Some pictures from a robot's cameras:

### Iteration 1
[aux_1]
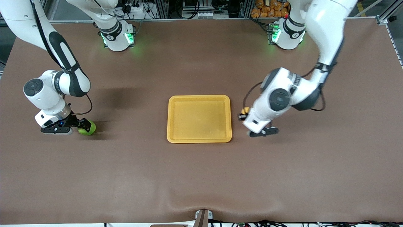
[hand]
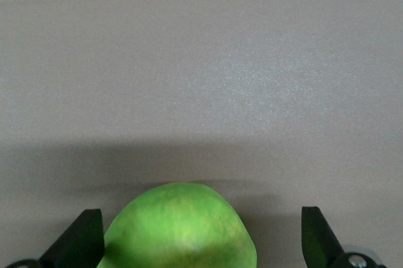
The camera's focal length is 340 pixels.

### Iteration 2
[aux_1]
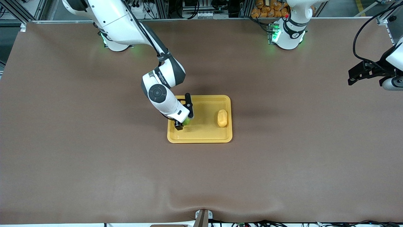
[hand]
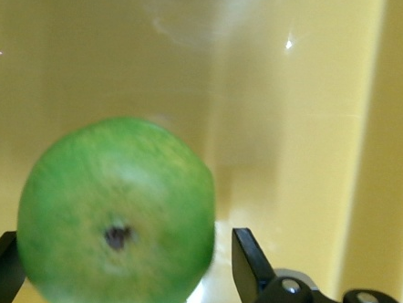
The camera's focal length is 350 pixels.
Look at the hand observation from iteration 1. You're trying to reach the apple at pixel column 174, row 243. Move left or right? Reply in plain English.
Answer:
Looks like left.
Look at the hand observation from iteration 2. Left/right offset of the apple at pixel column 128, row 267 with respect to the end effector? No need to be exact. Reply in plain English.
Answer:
Approximately 3mm to the right.
